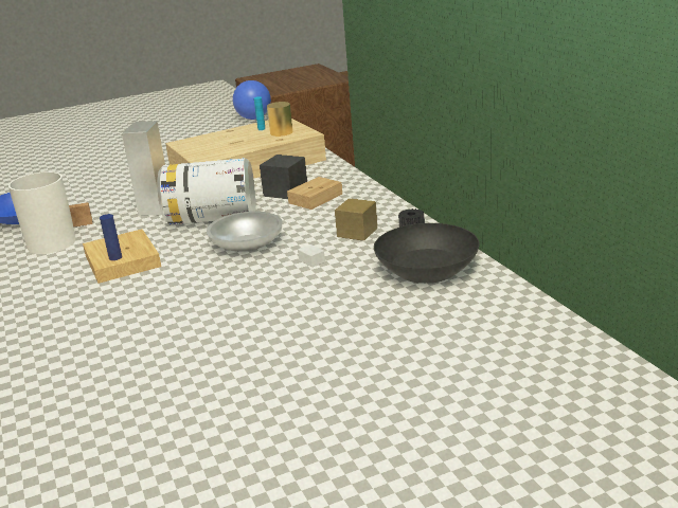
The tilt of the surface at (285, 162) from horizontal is 1 degree.
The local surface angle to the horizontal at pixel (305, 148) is 90 degrees.
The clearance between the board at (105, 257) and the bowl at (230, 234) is 5.8cm.
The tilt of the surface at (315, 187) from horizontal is 1 degree.
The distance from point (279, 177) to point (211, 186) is 11.3cm.
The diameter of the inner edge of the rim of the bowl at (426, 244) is 10.6cm.
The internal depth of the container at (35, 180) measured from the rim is 7.5cm.
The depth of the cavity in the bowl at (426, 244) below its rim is 2.3cm.
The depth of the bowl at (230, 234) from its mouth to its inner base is 2.0cm.
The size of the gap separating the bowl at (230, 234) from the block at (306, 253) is 4.0cm.
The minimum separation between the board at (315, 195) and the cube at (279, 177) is 0.6cm.
